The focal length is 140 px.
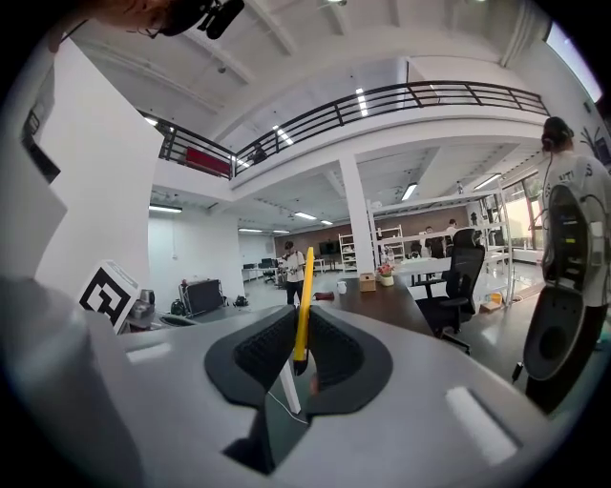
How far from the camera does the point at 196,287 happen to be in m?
2.52

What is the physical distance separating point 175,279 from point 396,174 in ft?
17.88

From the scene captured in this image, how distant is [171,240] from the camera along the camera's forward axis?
8.391ft

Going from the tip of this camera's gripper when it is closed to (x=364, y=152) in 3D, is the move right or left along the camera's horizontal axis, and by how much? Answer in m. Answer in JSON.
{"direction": "right", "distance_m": 0.779}

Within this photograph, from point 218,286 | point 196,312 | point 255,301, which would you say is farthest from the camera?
point 255,301

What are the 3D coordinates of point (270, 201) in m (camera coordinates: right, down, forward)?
(-0.902, -1.079, 3.786)

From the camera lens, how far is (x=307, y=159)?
194.3cm

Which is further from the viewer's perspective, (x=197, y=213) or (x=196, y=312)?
(x=197, y=213)

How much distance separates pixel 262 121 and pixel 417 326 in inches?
252.75

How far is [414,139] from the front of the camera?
1284 millimetres

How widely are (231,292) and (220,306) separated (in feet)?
2.75

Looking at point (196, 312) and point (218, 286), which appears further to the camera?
point (218, 286)

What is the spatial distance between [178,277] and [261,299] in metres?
2.34

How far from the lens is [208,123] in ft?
9.87

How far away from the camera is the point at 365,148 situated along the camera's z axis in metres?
1.57

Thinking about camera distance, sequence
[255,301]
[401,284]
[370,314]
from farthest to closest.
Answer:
1. [255,301]
2. [401,284]
3. [370,314]

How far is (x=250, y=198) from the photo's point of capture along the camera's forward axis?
2.76 metres

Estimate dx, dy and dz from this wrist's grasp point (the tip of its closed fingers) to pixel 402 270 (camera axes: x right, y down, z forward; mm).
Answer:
(1306, 331, 1556)

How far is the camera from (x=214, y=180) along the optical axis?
2470mm

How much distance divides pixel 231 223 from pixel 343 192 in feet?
10.88

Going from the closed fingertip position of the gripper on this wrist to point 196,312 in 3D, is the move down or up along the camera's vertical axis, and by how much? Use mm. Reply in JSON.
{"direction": "down", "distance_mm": 1416}

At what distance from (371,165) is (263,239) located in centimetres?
497.2

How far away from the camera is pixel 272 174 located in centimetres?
224.3

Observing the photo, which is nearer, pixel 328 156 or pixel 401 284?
pixel 401 284

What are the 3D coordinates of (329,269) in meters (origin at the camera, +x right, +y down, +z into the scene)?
(1.142, 1.238, 6.187)

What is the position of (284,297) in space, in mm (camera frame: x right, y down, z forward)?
(-561, 1695, 4101)

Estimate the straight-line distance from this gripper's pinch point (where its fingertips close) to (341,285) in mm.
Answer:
1119
